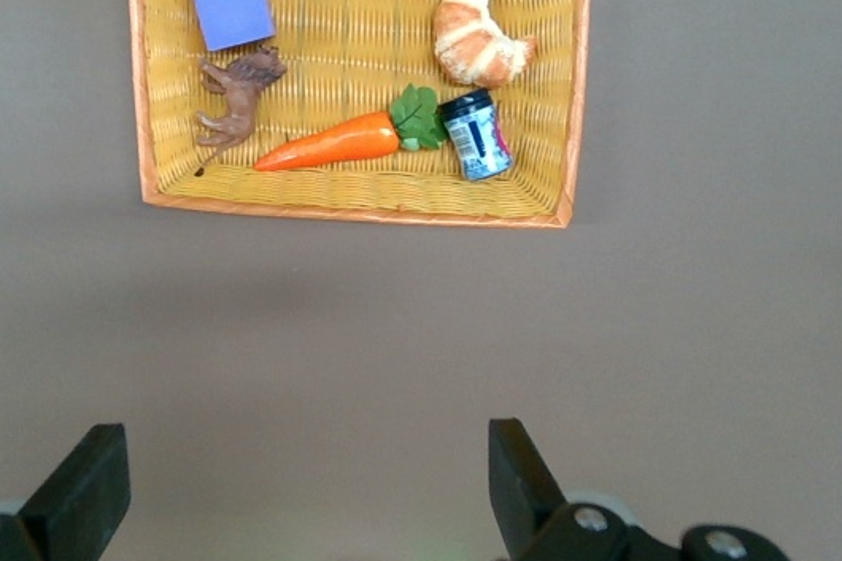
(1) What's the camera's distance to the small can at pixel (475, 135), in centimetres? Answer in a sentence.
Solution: The small can at pixel (475, 135) is at a depth of 56.1 centimetres.
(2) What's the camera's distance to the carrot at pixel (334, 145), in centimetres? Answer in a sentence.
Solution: The carrot at pixel (334, 145) is at a depth of 58.4 centimetres.
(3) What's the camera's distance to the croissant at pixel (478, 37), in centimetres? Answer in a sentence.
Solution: The croissant at pixel (478, 37) is at a depth of 54.7 centimetres.
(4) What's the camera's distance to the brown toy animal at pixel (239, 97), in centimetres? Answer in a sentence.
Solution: The brown toy animal at pixel (239, 97) is at a depth of 58.0 centimetres.
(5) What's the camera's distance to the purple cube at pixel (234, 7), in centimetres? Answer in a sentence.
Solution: The purple cube at pixel (234, 7) is at a depth of 53.1 centimetres.
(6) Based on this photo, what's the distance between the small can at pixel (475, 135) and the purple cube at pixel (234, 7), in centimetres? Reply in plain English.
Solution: Straight-line distance, the small can at pixel (475, 135) to the purple cube at pixel (234, 7): 24.2 centimetres.
